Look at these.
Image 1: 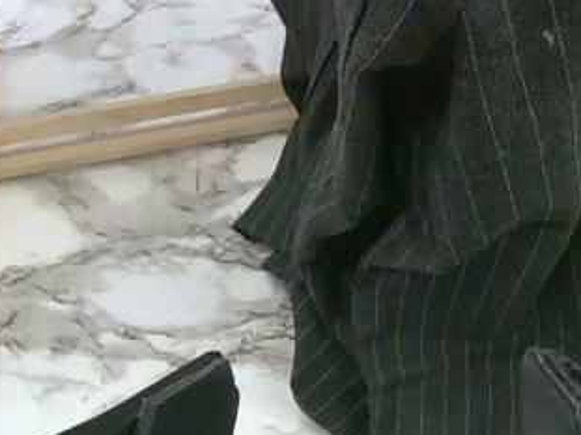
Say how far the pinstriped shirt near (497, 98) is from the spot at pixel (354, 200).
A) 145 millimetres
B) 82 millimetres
B
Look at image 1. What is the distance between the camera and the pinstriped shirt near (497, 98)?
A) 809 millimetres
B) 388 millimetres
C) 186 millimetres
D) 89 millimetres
C
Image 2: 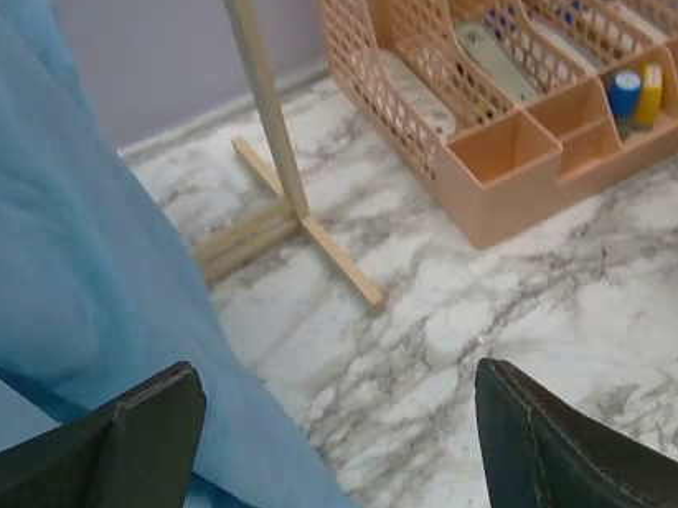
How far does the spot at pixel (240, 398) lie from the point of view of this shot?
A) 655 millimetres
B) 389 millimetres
B
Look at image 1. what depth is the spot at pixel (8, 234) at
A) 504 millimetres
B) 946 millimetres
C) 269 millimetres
A
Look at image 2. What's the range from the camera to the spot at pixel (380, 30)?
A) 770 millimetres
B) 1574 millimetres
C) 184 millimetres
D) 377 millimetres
A
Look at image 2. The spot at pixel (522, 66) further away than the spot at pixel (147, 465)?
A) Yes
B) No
A
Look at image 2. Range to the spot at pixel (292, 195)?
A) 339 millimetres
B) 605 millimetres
B
